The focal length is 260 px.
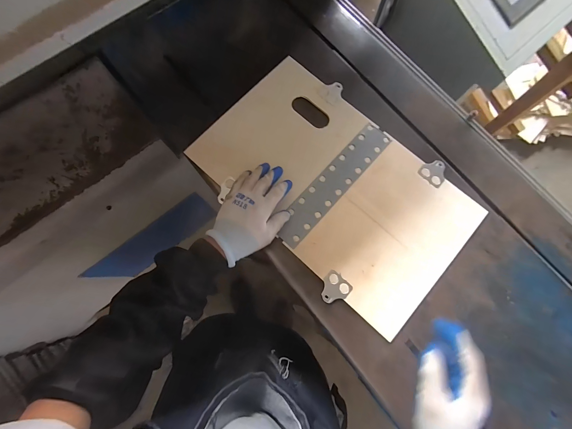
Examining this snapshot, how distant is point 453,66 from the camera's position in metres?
0.77

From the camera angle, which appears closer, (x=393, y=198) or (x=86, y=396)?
(x=86, y=396)

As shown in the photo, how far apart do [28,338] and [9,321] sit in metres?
0.29

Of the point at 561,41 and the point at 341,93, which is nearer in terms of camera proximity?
the point at 341,93

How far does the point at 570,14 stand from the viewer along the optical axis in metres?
0.75

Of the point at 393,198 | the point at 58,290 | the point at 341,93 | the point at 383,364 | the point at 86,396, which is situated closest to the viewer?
the point at 86,396

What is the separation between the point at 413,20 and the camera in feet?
2.51

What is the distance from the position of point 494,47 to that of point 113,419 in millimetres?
1090

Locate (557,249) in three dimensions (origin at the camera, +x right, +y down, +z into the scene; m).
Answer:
(0.516, 0.066, 0.494)

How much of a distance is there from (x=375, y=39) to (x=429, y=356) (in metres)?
0.64

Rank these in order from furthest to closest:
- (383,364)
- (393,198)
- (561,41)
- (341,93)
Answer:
(561,41) → (341,93) → (393,198) → (383,364)

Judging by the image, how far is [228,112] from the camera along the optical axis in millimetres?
522

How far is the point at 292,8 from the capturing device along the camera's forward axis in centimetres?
59.0

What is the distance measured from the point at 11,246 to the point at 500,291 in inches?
36.45

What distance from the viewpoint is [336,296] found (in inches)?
17.93

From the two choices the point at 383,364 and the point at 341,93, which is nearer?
the point at 383,364

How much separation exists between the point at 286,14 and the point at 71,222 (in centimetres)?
66.3

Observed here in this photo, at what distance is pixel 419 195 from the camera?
0.50m

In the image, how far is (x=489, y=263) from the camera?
485 mm

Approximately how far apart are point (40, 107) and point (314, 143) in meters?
0.58

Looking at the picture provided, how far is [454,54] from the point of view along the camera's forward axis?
29.89 inches

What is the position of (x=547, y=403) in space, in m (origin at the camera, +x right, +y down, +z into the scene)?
(0.432, 0.312, 0.431)

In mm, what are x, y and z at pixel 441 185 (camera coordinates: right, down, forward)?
(304, -57, 509)
